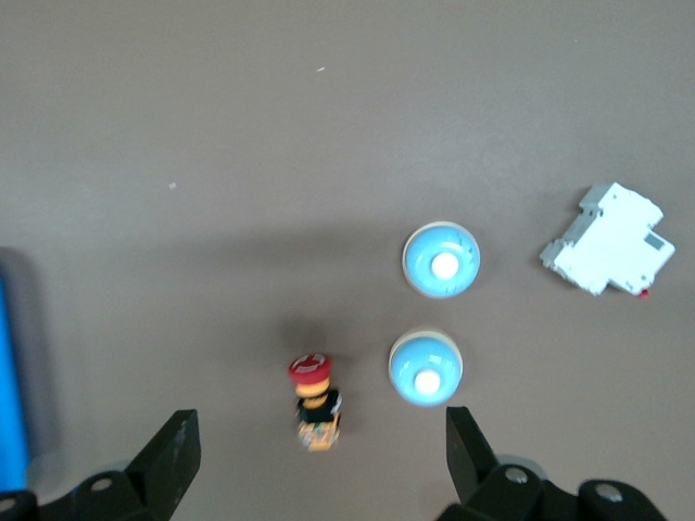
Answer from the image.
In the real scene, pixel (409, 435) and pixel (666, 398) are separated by 222 millimetres, point to point.
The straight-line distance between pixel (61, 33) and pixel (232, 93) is 166 millimetres.
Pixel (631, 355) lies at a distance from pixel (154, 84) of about 476 millimetres.
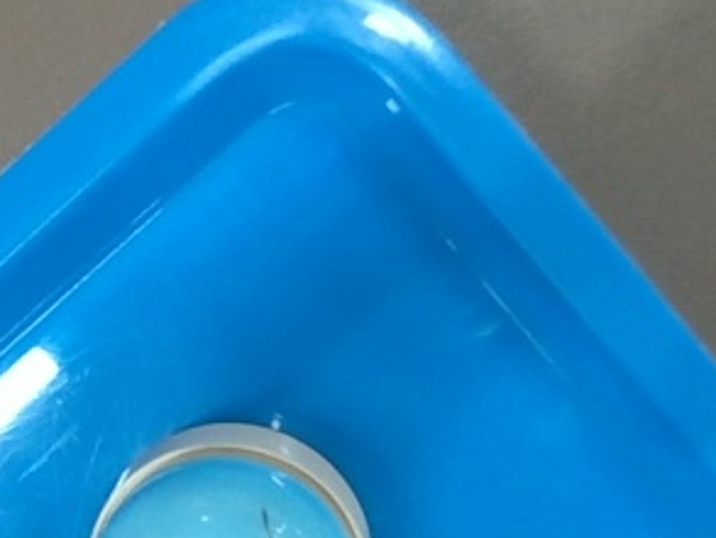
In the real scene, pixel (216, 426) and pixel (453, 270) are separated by 65 millimetres, point to point.
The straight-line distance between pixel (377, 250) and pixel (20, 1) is 98 millimetres.
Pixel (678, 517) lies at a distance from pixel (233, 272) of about 117 millimetres.
